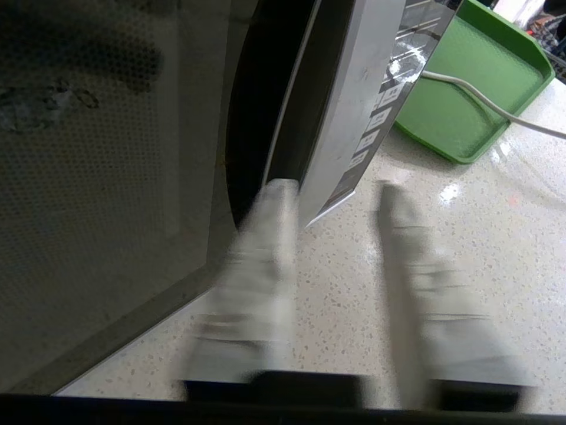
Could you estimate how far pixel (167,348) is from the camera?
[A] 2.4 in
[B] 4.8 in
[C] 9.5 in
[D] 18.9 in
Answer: [C]
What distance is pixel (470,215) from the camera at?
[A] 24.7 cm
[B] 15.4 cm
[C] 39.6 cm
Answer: [C]
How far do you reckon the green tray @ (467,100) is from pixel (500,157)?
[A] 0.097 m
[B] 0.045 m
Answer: [A]
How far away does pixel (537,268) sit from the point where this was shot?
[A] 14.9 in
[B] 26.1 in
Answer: [A]
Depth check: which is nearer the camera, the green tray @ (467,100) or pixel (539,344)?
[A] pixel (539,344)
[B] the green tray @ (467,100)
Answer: [A]
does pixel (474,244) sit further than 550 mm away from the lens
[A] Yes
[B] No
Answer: [B]
